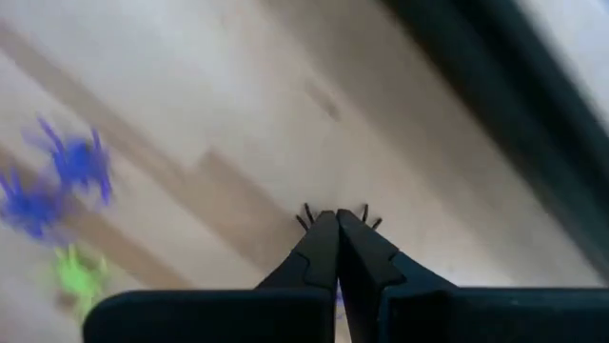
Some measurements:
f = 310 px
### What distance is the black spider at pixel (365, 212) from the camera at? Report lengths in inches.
Approximately 4.2 in.

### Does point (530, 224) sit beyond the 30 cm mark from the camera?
No.

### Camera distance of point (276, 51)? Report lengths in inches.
Roughly 3.5 in from the viewpoint.

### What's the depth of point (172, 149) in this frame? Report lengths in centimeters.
Close to 10.3 cm.

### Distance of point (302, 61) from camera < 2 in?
No.

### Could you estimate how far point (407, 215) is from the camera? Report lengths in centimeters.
About 10.7 cm from the camera.

